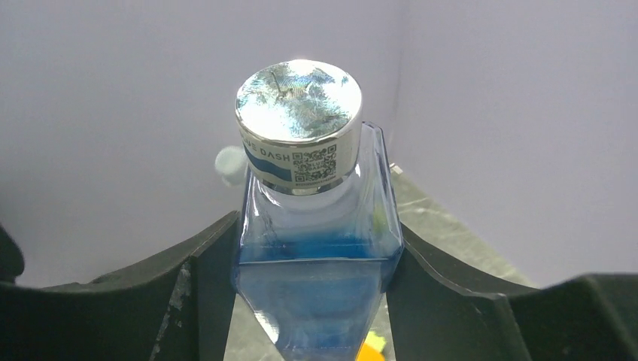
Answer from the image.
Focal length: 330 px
How far away from the viewer does the spot at pixel (590,74) sit? Give it in cm. Tell me briefly.
I'd estimate 39.7cm.
How far away from the viewer does the blue bottle @ (317,262) sit? Give it in cm. Tell me briefly.
I'd estimate 9.4cm.
How far away from the viewer does the spot at pixel (257,172) sit? Give it in cm. Tell me briefly.
I'd estimate 8.6cm.
How far away from the viewer does the spot at pixel (457,218) sit? Give it in cm. Tell me briefly.
I'd estimate 70.7cm.
